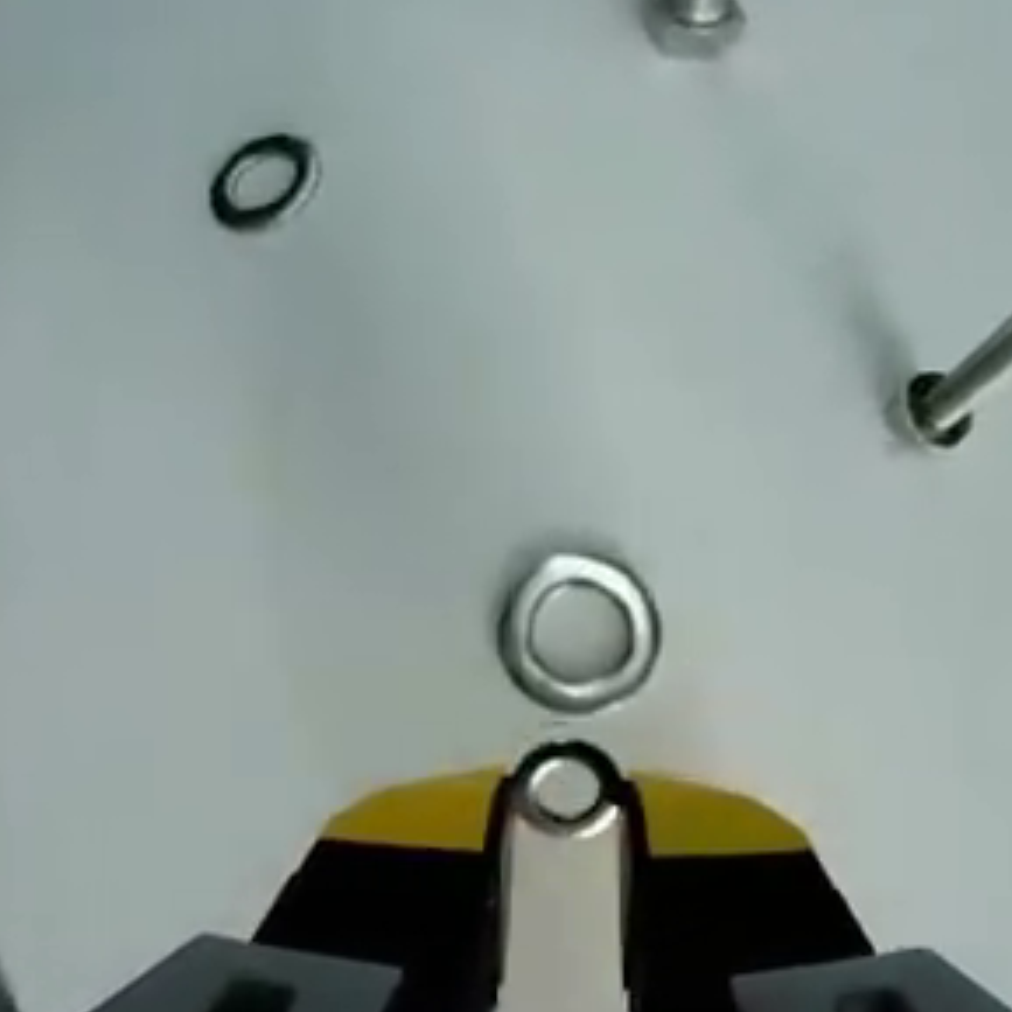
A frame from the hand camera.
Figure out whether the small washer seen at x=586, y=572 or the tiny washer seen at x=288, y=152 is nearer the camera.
The small washer is closest.
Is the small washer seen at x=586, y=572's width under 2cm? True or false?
False
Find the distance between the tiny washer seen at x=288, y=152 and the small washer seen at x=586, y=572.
It comes to 15cm.
